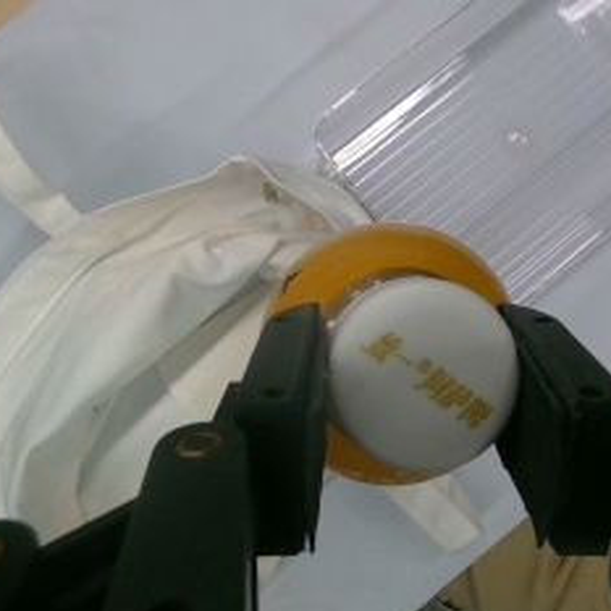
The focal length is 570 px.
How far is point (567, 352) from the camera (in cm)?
8.8
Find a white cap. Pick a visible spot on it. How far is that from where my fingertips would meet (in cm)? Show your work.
Where the fingertips would meet: at (402, 352), depth ≈ 11.4 cm
White cap: at (420, 339), depth ≈ 9.0 cm
Ahead = object depth − fingertip depth = 9.0 − 11.4 = -2.4 cm
Right of the fingertips ≈ 0.1 cm
Down from the fingertips ≈ -0.4 cm
Straight-line distance = √(ahead² + right² + down²) = √((-2.4)² + 0.1² + (-0.4)²) = 2.4 cm
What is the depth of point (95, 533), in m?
0.07
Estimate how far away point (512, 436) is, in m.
0.10
